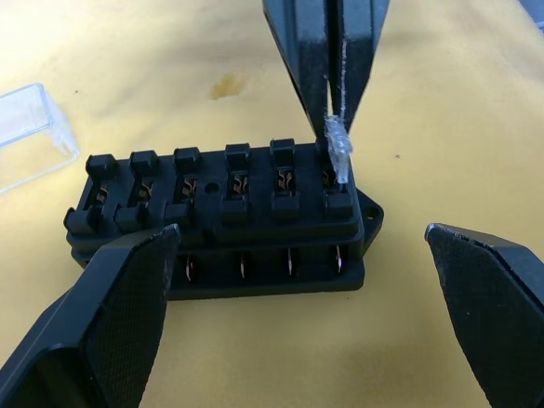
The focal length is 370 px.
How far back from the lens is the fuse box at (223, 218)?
Roughly 10.0cm.
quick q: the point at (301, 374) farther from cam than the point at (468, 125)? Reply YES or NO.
NO
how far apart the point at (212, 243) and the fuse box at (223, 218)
That's roughly 0.9cm.
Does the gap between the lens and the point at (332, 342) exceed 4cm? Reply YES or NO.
YES
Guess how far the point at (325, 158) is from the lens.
It's about 10.9cm away.
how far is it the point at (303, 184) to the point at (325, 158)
1.1cm or so.
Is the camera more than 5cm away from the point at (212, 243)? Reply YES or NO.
YES
